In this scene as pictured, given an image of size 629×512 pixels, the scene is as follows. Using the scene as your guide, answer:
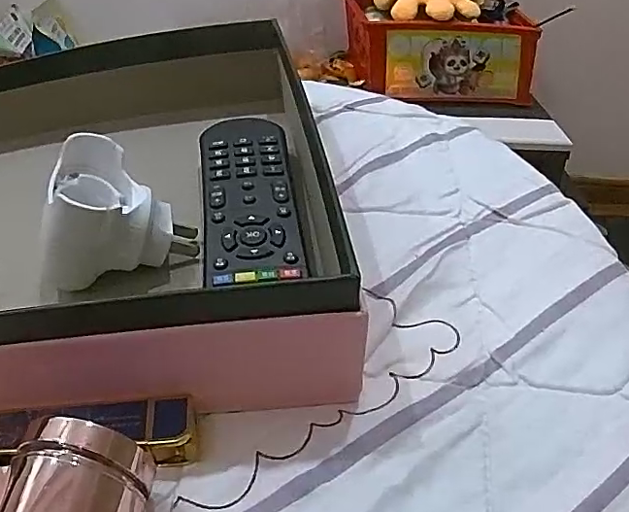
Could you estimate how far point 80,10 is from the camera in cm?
107.1

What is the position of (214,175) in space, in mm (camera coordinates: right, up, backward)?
(-47, 39, -286)

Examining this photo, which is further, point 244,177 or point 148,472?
point 244,177

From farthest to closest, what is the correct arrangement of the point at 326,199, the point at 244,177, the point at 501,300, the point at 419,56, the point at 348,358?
the point at 419,56, the point at 244,177, the point at 501,300, the point at 326,199, the point at 348,358

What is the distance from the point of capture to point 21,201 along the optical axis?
310 mm

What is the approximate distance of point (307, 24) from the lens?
1.115 metres

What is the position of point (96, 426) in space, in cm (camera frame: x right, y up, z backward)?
(-6.2, -4.9, -16.0)

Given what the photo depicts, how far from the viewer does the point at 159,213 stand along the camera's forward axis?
0.834ft

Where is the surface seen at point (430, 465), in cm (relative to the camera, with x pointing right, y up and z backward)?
(4.2, -6.8, -19.4)

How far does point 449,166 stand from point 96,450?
9.53 inches

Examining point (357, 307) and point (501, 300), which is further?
point (501, 300)

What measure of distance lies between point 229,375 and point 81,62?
24.8 centimetres

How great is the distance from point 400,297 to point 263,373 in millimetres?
80

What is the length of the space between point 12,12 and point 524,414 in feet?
3.888

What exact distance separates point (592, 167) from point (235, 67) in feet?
4.504

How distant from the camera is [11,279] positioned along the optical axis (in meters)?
0.260

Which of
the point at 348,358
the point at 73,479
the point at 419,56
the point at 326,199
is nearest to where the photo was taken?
the point at 73,479

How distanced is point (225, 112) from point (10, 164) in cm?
13.9

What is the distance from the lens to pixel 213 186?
0.281 meters

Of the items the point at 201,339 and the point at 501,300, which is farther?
the point at 501,300

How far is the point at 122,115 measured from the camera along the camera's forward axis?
36.6 centimetres

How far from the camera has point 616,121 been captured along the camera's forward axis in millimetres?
1381

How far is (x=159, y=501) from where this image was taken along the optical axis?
0.598 ft
